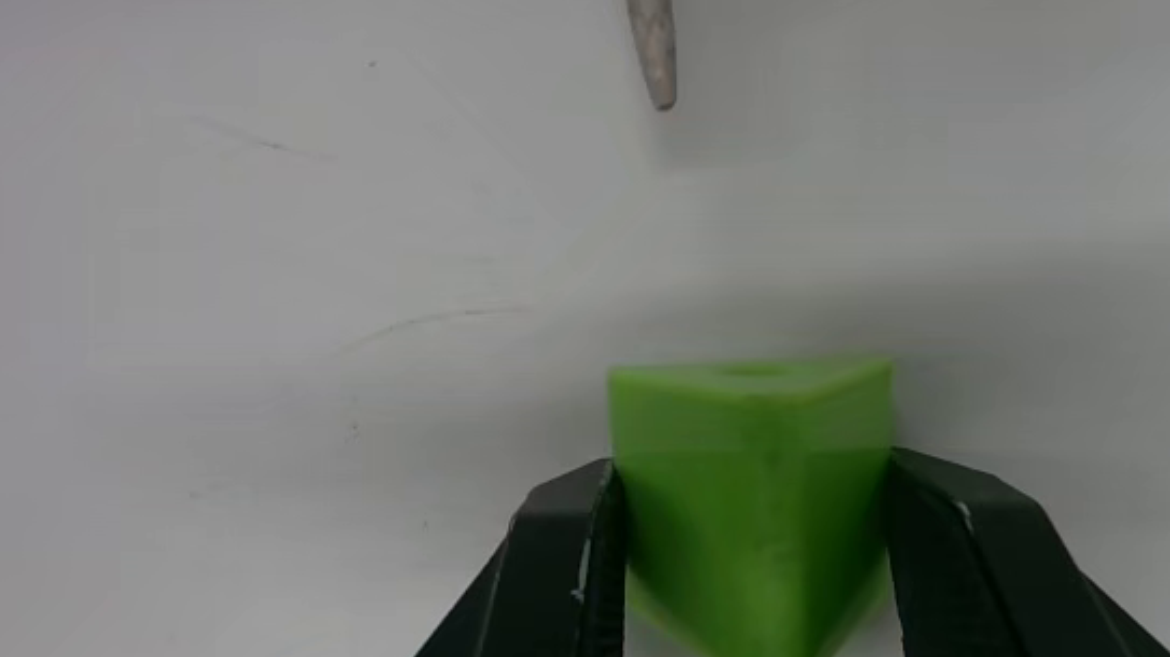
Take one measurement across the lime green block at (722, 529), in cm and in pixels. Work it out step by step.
True size ≈ 2.7 cm
Opposite edges: (632, 533), (880, 524)
Size in pixels = √((880 − 632)² + (533 − 524)²) = 248 px
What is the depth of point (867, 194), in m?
0.096
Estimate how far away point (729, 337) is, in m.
0.097
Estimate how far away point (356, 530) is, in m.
0.101
